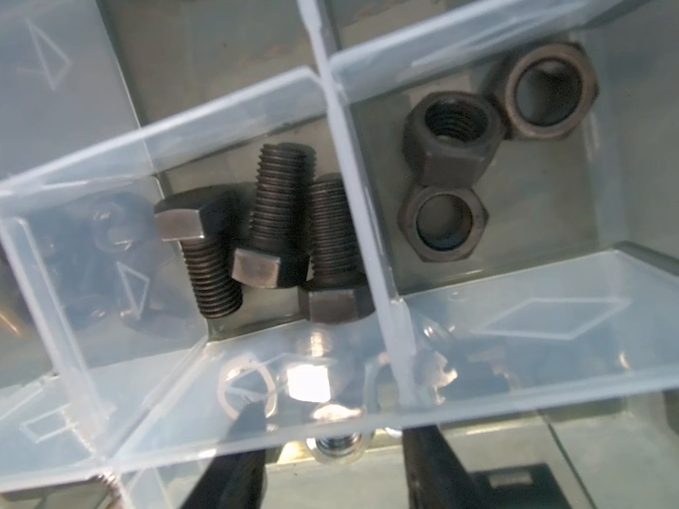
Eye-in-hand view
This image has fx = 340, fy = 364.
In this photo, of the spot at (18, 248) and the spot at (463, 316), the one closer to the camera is the spot at (18, 248).
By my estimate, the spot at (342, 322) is 4.1 inches from the camera.
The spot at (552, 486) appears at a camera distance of 4.4 inches.
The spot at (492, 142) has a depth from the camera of 3.4 inches.
